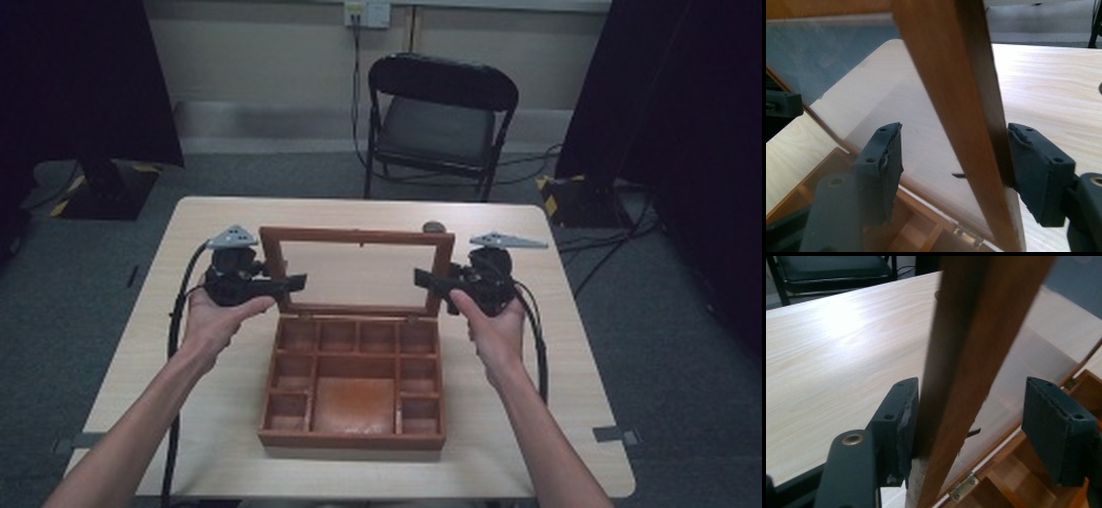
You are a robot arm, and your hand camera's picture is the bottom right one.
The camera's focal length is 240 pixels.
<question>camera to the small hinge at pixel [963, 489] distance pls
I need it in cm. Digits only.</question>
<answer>17.1</answer>
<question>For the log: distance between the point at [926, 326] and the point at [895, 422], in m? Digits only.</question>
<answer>0.315</answer>
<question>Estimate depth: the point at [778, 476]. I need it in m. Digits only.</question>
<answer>0.209</answer>
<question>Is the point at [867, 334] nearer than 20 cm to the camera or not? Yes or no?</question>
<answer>No.</answer>
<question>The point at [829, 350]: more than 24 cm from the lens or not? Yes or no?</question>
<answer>Yes.</answer>
